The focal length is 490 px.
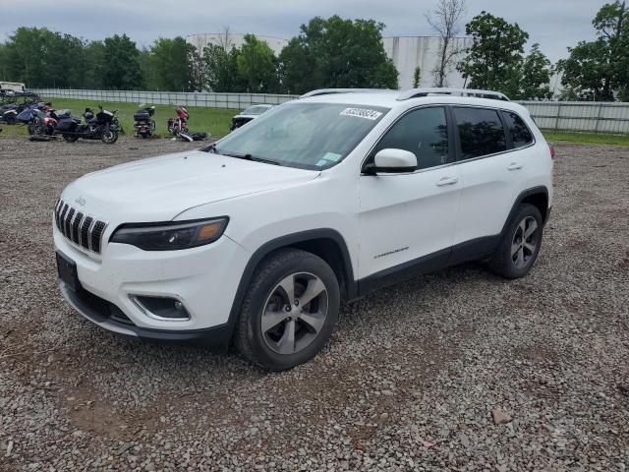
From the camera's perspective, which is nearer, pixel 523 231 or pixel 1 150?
pixel 523 231

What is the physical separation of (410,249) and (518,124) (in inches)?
79.9

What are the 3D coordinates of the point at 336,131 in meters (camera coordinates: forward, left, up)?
(3.57, -0.16, 0.76)

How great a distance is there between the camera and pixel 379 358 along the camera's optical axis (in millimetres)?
3381

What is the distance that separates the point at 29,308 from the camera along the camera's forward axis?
13.0ft

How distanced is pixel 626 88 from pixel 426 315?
3837 centimetres

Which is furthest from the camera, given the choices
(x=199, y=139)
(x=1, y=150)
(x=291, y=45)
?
(x=291, y=45)

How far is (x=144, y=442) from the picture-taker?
2521 mm

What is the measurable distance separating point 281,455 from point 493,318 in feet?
7.66

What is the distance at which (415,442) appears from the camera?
260 centimetres

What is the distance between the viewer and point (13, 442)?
249cm

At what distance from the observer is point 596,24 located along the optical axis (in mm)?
38281

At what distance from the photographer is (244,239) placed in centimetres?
271

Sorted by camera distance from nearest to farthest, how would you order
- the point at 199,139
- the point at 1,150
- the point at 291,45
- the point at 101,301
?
the point at 101,301
the point at 1,150
the point at 199,139
the point at 291,45

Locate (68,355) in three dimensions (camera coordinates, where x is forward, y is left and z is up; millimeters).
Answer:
(3270, 1639, -795)

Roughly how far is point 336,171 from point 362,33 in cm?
6377

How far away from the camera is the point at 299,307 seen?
10.2ft

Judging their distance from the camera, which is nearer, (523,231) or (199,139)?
(523,231)

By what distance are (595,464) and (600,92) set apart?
134 ft

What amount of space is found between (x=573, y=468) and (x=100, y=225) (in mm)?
2767

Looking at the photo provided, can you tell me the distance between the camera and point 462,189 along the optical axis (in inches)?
157

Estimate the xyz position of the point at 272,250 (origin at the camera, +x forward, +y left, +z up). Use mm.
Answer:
(2887, 245, -84)

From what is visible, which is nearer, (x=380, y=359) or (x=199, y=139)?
(x=380, y=359)
